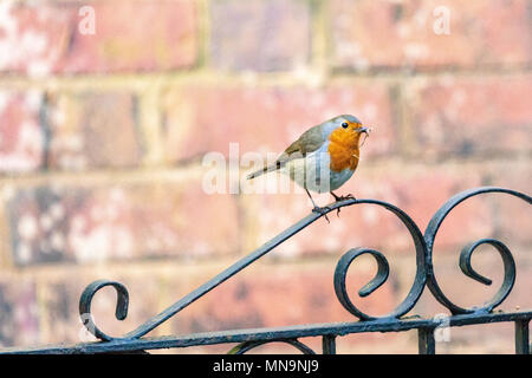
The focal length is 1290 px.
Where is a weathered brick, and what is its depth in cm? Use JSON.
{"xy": [372, 219], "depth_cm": 126.6}
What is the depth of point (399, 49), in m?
1.27
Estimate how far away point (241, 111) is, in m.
1.25
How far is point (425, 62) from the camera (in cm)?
128.2
